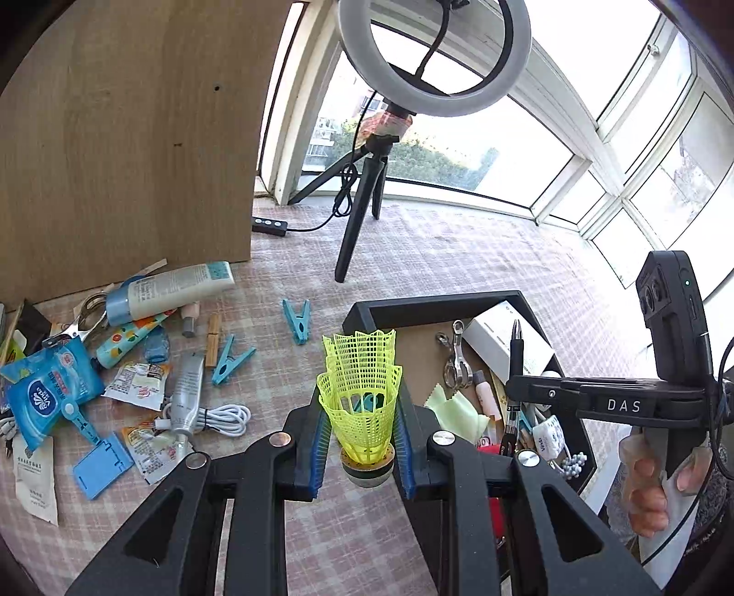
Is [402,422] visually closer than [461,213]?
Yes

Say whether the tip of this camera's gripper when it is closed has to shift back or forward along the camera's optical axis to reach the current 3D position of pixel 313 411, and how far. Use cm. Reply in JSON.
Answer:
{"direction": "back", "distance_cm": 3.8}

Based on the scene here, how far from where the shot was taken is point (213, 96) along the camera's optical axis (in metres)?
0.175

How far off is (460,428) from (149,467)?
1.034ft

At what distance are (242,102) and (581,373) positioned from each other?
754 millimetres

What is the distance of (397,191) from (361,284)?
27.2cm

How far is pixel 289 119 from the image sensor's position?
0.309 m

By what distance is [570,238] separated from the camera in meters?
1.051

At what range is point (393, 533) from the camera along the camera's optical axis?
0.689 ft

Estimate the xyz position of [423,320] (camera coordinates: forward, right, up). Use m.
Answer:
(0.360, 0.079, -0.017)

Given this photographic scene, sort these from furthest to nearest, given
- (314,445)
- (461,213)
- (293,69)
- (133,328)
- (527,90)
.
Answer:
1. (461,213)
2. (527,90)
3. (293,69)
4. (133,328)
5. (314,445)

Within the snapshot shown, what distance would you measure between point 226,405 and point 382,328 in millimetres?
197

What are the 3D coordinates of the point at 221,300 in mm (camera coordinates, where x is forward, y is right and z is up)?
(287, -155, 7)

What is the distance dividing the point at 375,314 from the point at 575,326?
0.606 m

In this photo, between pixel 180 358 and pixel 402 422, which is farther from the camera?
pixel 180 358

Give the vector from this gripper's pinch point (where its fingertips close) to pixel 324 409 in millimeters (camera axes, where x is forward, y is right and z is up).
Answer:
(-36, -13, -1)

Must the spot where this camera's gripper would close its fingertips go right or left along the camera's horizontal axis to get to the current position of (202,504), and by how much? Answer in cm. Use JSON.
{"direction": "left", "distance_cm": 3.8}

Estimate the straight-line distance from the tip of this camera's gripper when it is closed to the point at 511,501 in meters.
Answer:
0.088

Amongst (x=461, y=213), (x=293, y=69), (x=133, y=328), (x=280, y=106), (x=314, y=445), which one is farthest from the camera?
(x=461, y=213)

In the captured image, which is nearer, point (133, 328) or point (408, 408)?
point (408, 408)

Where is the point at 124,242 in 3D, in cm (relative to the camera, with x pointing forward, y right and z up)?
(21.8, -25.5, 7.0)

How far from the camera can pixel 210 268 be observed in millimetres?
253

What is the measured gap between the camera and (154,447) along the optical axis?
0.176m

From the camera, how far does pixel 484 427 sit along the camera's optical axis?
0.283 m

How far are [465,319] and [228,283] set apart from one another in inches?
12.71

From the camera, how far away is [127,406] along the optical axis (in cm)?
18.4

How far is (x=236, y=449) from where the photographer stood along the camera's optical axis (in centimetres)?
21.1
